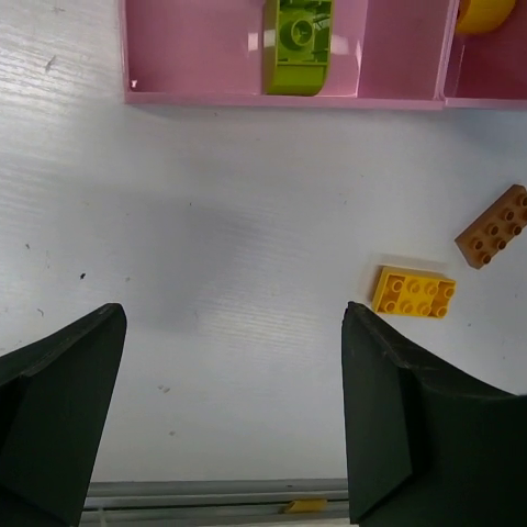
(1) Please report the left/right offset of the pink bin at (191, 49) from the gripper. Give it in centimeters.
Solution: left: 1.8 cm
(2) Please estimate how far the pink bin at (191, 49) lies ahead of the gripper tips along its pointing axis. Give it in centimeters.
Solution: 15.6 cm
